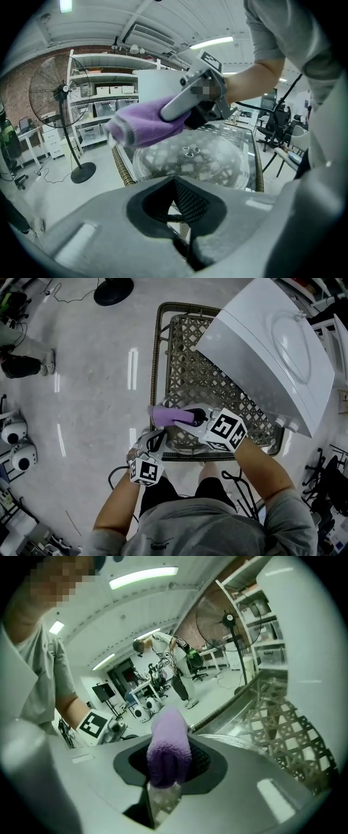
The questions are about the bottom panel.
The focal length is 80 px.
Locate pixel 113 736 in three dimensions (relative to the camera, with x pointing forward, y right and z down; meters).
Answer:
(0.152, -0.141, 0.102)

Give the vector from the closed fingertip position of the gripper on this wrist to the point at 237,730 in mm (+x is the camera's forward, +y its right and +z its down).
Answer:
(39, 149, 32)

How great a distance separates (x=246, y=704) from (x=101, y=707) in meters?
3.918

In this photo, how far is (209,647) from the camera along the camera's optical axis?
2.391 m

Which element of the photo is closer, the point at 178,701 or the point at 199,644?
the point at 178,701

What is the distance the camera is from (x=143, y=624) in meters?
2.567

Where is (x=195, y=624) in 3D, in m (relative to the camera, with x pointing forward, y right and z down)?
(2.573, 0.847, -2.677)

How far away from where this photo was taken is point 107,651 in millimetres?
2728

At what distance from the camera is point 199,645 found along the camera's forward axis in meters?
3.131

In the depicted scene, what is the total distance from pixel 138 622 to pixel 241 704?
3610 mm

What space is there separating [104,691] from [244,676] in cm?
434.6

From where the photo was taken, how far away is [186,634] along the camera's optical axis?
3423 millimetres

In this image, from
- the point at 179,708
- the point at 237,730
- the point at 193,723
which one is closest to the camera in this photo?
the point at 237,730

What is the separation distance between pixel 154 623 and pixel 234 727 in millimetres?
4178

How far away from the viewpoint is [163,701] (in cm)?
247.6

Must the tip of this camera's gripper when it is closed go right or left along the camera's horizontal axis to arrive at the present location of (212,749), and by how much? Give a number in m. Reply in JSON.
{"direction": "right", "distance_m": 0.046}

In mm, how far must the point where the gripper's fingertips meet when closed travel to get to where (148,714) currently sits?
1868

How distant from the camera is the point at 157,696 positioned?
2.083 meters

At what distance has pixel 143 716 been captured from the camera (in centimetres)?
176.3

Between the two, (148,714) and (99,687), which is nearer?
(148,714)

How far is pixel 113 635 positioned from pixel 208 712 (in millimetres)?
3656

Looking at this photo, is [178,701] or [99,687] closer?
[178,701]

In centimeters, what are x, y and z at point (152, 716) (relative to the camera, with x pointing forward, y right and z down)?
(192.2, -51.9, 58.3)

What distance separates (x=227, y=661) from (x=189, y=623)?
226.1 cm

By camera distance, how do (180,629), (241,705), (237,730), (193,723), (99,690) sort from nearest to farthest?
(237,730) → (241,705) → (193,723) → (99,690) → (180,629)

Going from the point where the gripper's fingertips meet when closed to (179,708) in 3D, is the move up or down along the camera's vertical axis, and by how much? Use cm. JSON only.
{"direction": "down", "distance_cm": 28.2}

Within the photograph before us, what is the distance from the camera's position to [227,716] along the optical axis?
0.189m
